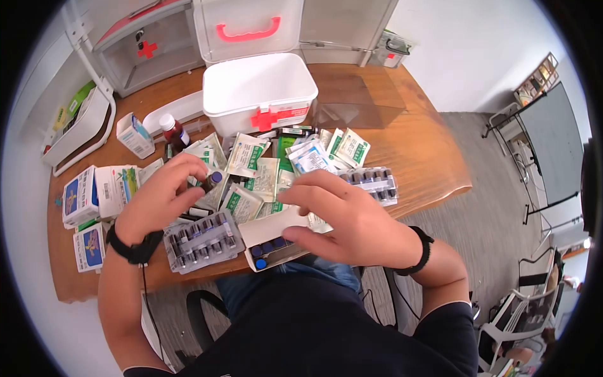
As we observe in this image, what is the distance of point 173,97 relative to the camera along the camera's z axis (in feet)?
1.261

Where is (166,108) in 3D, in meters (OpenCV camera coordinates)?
(-0.324, -0.192, 0.356)

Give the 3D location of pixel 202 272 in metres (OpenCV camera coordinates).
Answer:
(-0.187, 0.158, 0.308)

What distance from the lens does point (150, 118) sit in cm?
35.7

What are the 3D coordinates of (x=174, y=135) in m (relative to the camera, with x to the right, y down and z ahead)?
(-0.250, -0.104, 0.314)

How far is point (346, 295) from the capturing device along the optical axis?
382mm

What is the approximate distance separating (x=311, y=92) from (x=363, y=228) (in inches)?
10.60

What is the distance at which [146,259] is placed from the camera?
219 millimetres

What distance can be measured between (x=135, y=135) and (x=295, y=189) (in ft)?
1.181

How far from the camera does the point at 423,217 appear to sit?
116.3 cm

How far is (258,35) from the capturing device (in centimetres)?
32.8

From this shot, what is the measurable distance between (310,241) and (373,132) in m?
0.379

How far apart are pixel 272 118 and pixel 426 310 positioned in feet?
1.416

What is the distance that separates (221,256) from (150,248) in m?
0.123

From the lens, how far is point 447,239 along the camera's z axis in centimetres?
109.4

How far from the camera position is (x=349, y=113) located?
17.28 inches

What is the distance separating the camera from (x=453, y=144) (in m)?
0.510
